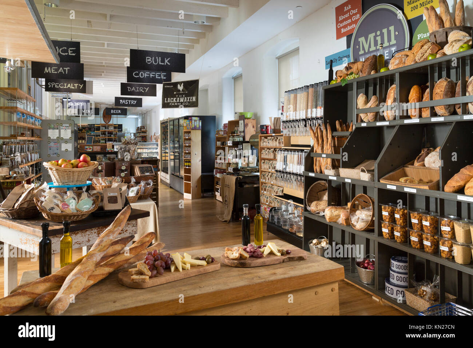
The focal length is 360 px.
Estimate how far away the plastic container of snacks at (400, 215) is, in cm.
343.6
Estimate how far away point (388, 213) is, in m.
3.54
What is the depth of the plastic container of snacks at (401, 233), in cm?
343.4
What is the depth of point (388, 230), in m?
3.55
